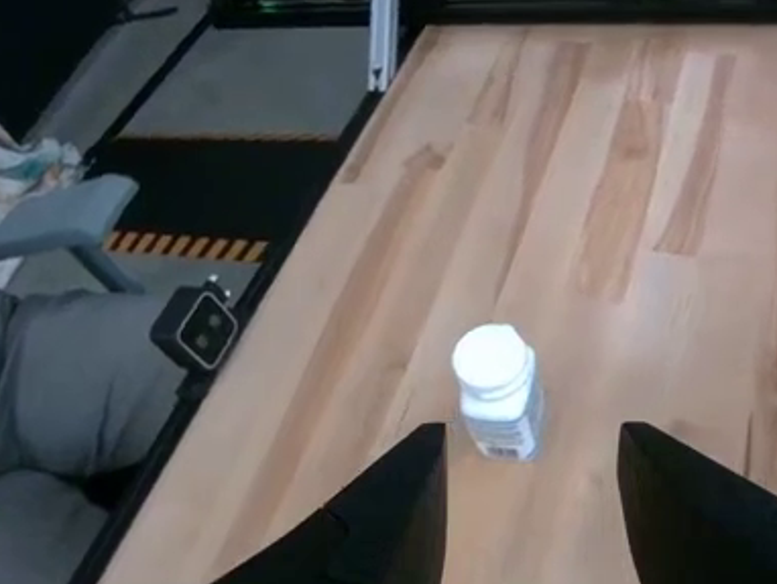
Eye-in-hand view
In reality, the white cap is 4.0 centimeters wide.
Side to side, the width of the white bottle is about 4.3 centimeters.
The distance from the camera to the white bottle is 35.0 centimeters.
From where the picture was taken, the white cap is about 34.9 centimeters away.
